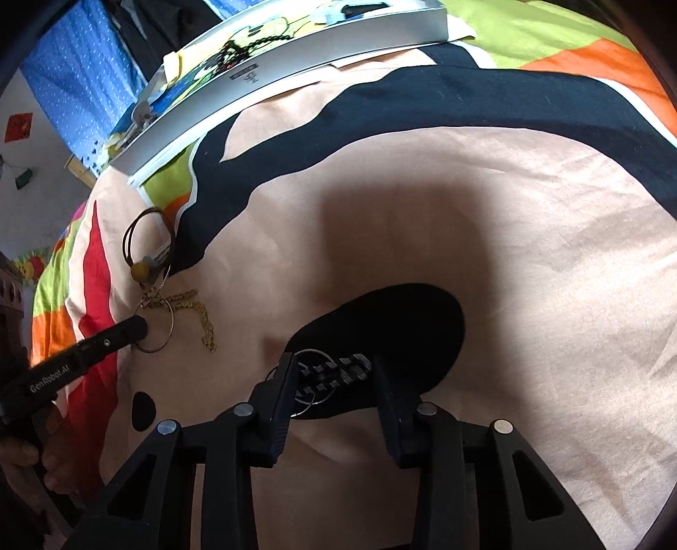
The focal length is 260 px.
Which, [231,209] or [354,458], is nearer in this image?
[354,458]

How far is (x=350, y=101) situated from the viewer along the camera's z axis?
0.444 feet

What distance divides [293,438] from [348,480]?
3.3 centimetres

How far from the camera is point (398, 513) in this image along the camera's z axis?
7.5cm

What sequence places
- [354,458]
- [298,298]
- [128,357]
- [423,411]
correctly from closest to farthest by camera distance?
[423,411]
[354,458]
[298,298]
[128,357]

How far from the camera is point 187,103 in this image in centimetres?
14.3

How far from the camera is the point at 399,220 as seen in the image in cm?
11.0

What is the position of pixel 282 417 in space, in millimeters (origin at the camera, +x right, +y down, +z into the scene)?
(-17, 40, 76)

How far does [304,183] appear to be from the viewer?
5.12 inches

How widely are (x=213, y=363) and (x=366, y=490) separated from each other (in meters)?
0.119

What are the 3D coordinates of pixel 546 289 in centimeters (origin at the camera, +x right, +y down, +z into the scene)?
(8.3, -0.2, 7.6)

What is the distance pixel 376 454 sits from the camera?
9.1cm

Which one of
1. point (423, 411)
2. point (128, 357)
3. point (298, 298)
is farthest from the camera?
point (128, 357)

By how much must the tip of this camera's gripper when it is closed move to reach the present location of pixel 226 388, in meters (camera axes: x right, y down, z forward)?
(-0.066, 0.020, 0.011)

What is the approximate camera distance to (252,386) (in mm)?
137

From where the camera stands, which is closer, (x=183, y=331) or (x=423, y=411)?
(x=423, y=411)

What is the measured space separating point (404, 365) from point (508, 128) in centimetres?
13.4

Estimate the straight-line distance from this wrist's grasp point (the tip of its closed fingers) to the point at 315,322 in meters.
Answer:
0.025

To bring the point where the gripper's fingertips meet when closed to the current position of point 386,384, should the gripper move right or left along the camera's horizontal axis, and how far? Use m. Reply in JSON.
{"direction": "right", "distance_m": 0.018}

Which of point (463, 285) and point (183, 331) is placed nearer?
point (463, 285)

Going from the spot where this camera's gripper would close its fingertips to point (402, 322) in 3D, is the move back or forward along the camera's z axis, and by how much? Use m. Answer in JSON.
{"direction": "back", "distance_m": 0.020}

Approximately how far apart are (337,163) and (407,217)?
0.050 metres

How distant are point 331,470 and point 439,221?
0.382 feet

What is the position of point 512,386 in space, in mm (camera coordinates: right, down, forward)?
(70, 36, 80)

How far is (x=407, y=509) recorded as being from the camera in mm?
75

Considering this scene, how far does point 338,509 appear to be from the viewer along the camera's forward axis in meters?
0.080
